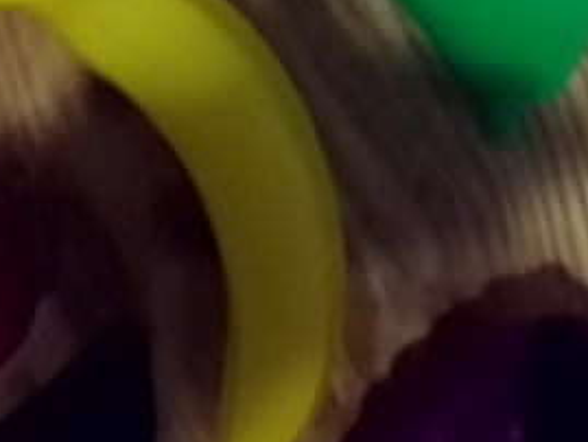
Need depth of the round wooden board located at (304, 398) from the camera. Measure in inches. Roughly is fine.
Round wooden board not visible

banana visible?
Yes

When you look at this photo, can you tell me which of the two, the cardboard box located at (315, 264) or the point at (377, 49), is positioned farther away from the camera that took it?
No cardboard box in this image

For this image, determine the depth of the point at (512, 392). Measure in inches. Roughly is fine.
8

